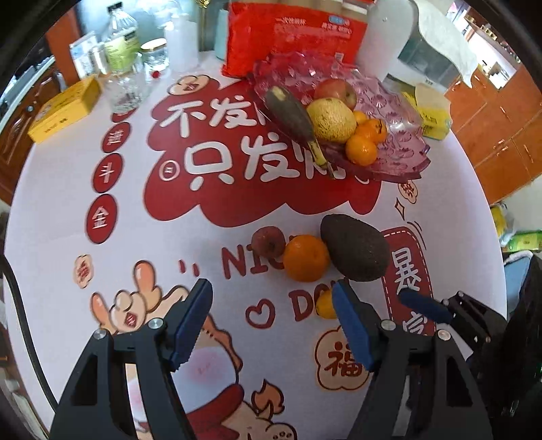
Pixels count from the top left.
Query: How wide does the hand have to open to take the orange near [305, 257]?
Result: 4.4 cm wide.
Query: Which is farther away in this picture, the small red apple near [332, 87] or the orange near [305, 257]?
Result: It would be the small red apple.
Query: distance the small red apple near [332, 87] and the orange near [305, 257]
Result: Best guess: 24.7 cm.
